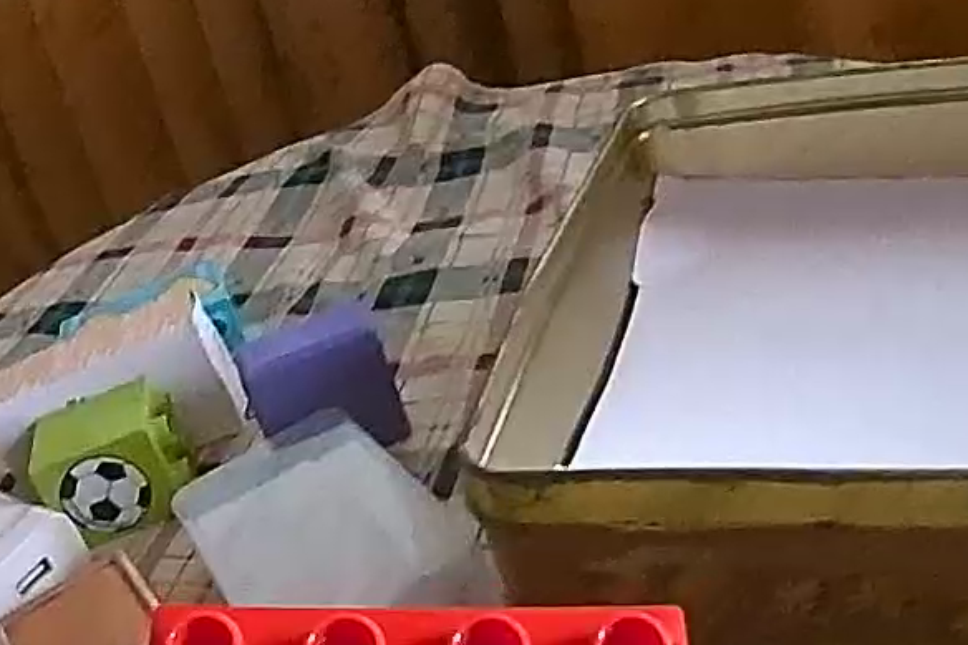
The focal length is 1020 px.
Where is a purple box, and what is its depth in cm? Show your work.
Position in the image: (327, 368)
Edges: (246, 407), (395, 368)
Span in pixels = √((395 − 246)² + (407 − 368)²) = 154 px
True span ≈ 4.2 cm
Distance = focal length × true span ÷ span in pixels = 1020 × 4.2 ÷ 154 = 27.8 cm
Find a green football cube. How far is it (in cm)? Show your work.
Position in the image: (103, 460)
Edges: (33, 496), (185, 438)
Span in pixels = √((185 − 33)² + (496 − 438)²) = 163 px
True span ≈ 4.8 cm
Distance = focal length × true span ÷ span in pixels = 1020 × 4.8 ÷ 163 = 30.0 cm
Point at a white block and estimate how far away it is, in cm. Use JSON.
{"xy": [4, 551], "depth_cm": 26.6}
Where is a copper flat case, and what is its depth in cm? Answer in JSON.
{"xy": [78, 642], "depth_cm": 23.3}
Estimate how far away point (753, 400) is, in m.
0.25
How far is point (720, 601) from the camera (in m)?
0.18
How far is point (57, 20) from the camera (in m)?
0.97
